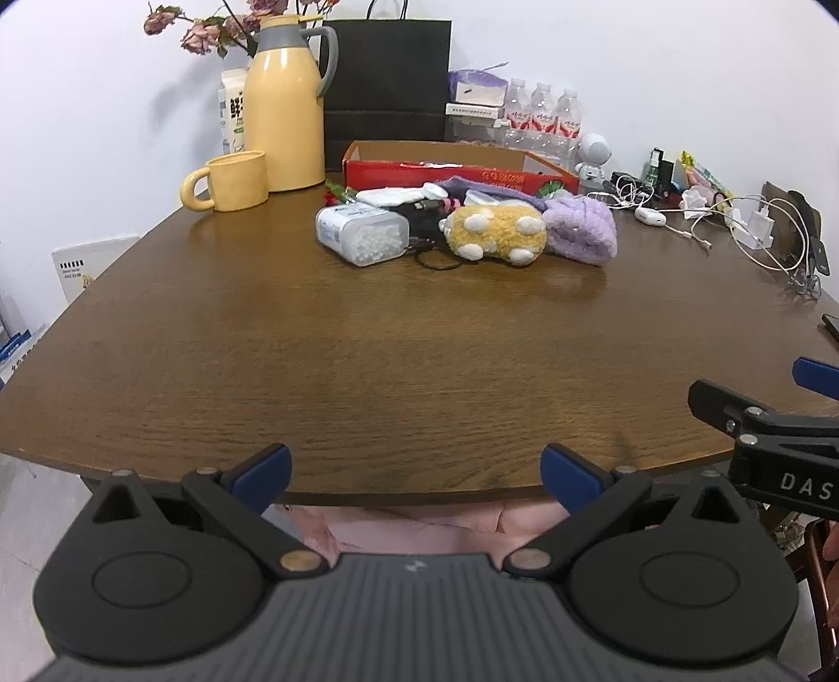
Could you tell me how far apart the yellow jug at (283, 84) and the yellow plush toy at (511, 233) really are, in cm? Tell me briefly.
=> Around 43.1 centimeters.
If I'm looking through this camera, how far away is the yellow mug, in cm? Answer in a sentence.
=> The yellow mug sits about 47.8 centimeters away.
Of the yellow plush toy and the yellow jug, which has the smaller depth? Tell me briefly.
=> The yellow plush toy, I think.
